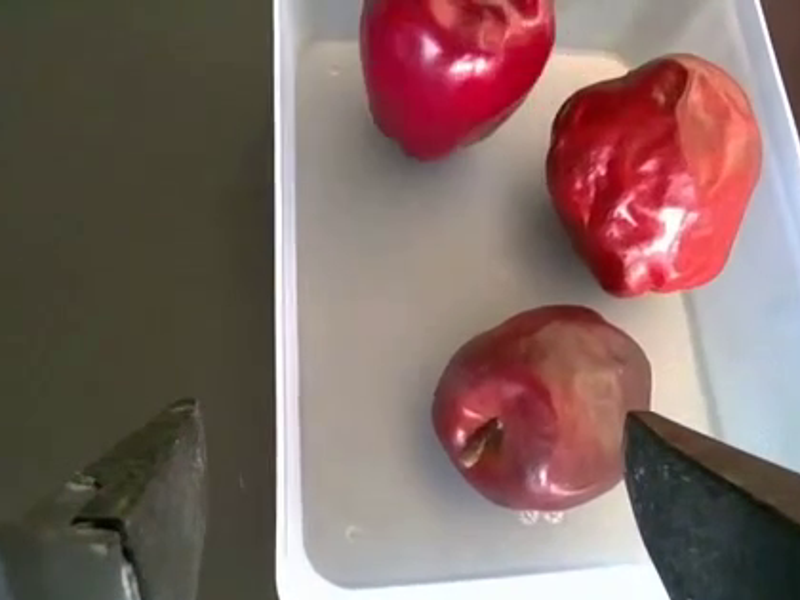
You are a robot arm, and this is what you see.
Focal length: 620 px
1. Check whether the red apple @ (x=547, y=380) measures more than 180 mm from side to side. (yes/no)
no
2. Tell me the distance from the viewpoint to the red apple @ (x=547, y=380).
191 mm
